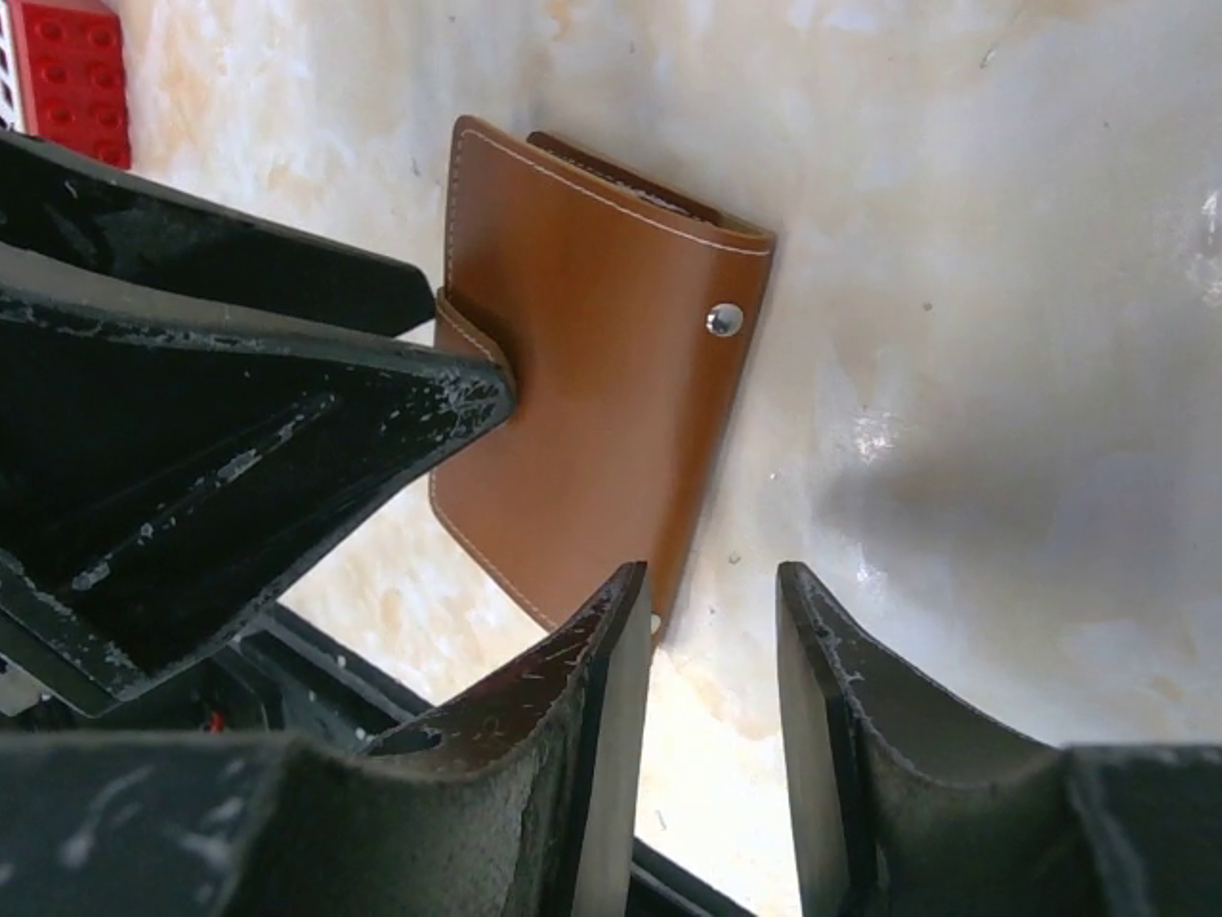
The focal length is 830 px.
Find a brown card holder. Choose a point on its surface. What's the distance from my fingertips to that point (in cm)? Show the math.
Where the fingertips would meet: pixel (713, 578), depth ≈ 14.9 cm
Brown card holder: pixel (602, 276), depth ≈ 15.9 cm
Ahead = object depth − fingertip depth = 15.9 − 14.9 = 1.0 cm
Right of the fingertips ≈ -2.2 cm
Down from the fingertips ≈ -5.7 cm
Straight-line distance = √(ahead² + right² + down²) = √(1.0² + (-2.2)² + (-5.7)²) = 6.2 cm
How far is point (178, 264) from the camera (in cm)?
16.4
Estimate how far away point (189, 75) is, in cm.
30.1
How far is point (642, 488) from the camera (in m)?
0.168
